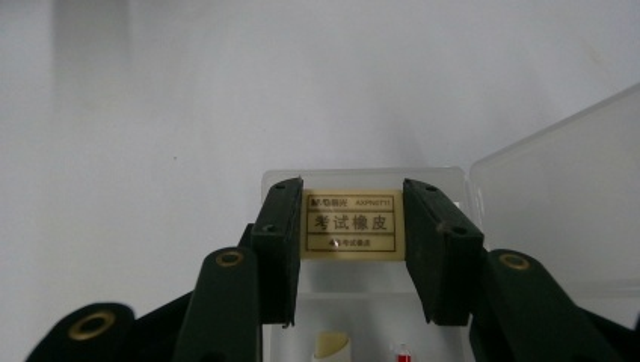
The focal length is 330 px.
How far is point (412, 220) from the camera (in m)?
0.084
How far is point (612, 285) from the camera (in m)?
0.118
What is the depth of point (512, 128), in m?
0.144
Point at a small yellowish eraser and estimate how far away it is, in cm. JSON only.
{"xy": [352, 220], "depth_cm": 8.7}
